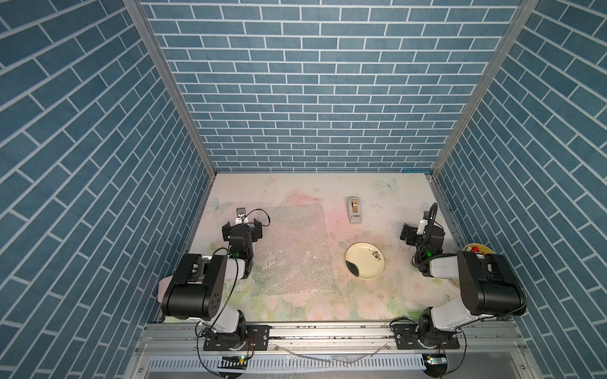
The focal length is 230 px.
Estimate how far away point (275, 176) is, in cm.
122.6
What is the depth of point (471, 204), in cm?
99.2
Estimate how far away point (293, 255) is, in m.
0.934
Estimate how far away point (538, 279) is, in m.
0.689
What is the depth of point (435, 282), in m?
0.876
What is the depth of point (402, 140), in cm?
111.4
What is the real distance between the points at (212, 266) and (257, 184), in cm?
73.5
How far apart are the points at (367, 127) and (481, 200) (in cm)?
55.2
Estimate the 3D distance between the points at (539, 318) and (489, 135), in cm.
62.8
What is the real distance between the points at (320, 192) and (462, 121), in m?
0.705
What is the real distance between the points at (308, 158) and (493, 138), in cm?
77.6
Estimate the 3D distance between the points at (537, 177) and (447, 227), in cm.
40.3
